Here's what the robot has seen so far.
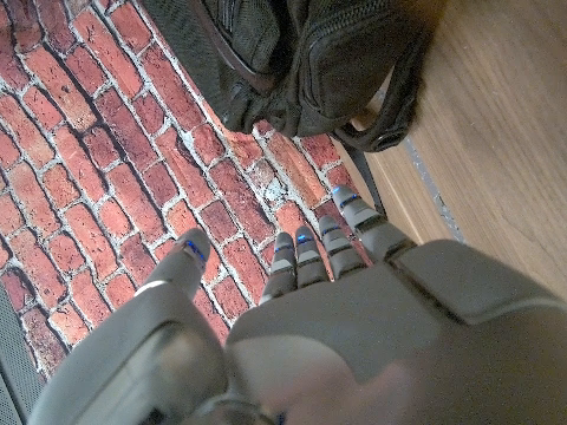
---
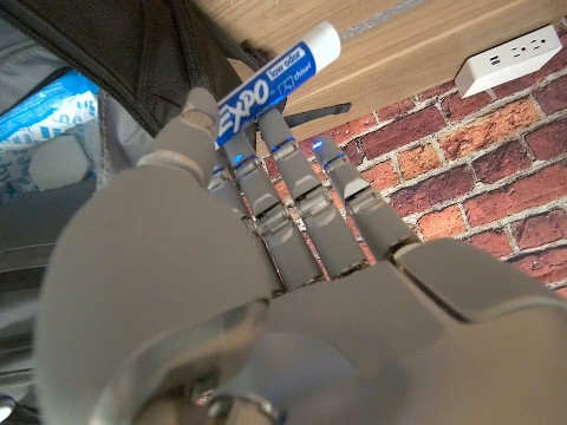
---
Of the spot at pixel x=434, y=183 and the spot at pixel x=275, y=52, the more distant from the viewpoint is the spot at pixel x=434, y=183.
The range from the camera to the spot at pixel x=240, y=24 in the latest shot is 314 mm.
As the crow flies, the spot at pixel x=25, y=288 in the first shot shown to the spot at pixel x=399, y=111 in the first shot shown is 827 mm.
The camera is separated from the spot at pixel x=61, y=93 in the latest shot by 251 mm.
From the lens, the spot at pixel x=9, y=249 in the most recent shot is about 265 mm away.
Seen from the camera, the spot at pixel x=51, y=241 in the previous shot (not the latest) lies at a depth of 603 mm.
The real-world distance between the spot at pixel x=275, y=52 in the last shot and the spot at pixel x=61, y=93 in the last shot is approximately 255 mm.
